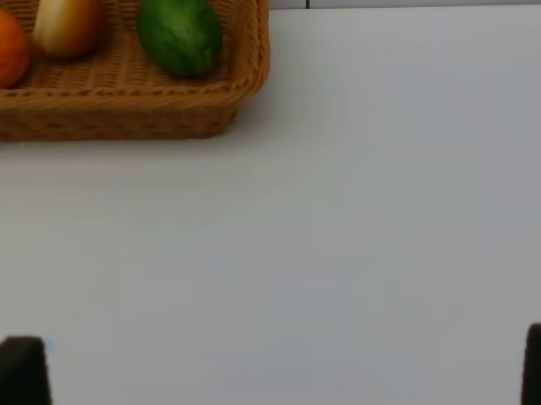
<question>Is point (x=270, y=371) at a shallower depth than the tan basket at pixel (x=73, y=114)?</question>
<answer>yes</answer>
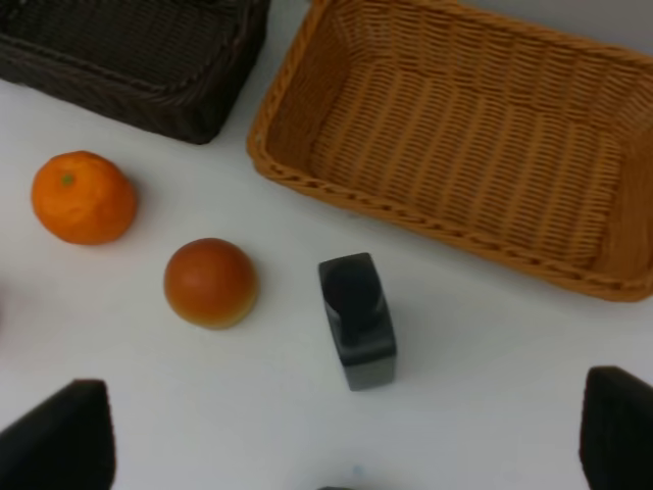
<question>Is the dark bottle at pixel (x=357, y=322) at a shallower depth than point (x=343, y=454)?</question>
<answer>yes</answer>
